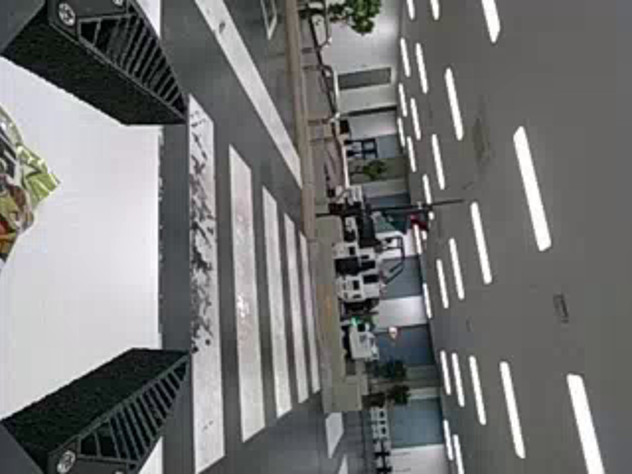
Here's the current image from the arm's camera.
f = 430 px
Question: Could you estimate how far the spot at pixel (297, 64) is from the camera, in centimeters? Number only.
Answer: 721.0

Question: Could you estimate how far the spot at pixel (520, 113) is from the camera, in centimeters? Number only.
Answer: 425.3

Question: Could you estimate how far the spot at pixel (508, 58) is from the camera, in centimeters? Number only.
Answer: 443.5

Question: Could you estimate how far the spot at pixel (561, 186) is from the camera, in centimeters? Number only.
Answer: 351.1

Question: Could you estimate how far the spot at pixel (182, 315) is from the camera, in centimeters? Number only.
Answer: 235.7

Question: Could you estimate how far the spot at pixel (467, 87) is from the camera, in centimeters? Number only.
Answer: 617.1

